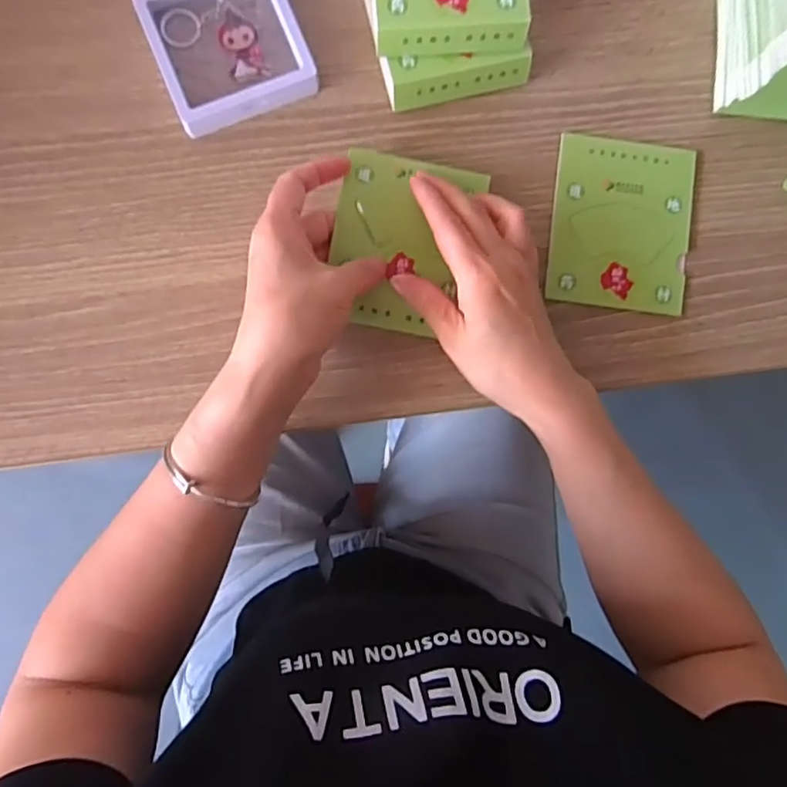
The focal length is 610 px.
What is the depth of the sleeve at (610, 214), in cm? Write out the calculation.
Endpoints: (630, 141), (613, 308)
Real size ≈ 10.9 cm
Size in the image = √((630 − 613)² + (308 − 141)²) = 168 px
Depth = focal length × real size / size in the image = 610 × 10.9 / 168 = 39.6 cm
